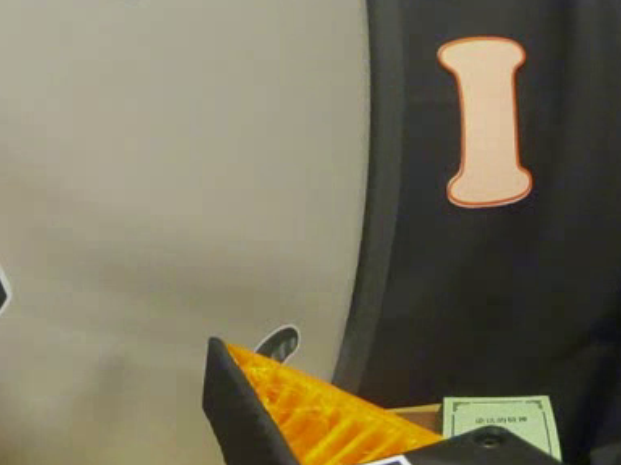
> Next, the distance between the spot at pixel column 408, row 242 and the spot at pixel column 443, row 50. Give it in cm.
31.0 centimetres
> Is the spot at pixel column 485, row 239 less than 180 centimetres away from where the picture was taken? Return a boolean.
true
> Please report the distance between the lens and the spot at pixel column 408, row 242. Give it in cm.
75.1 centimetres
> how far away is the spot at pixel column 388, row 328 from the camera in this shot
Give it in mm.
775 millimetres
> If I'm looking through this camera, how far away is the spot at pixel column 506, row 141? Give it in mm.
742 millimetres
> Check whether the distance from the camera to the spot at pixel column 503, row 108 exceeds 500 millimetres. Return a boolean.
true
